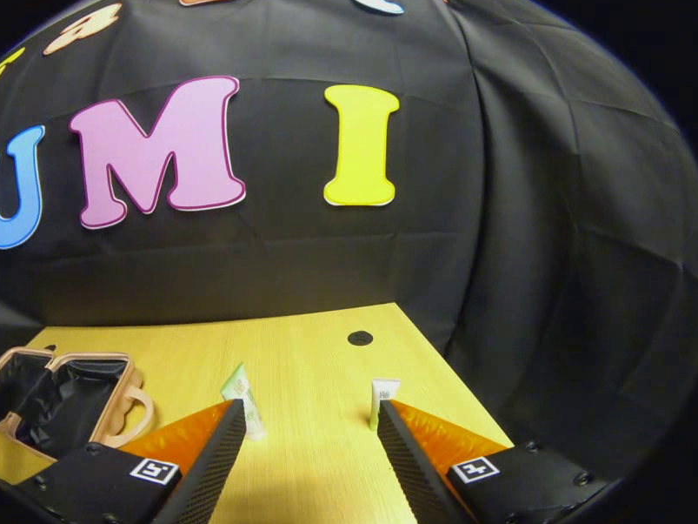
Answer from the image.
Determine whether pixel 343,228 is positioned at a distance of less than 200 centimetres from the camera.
yes

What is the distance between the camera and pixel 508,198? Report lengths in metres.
about 0.666 metres

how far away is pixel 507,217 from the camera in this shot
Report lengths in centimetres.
about 68.0 centimetres

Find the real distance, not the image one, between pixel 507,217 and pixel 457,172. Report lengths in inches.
about 7.6 inches

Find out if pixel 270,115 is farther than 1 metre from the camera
no

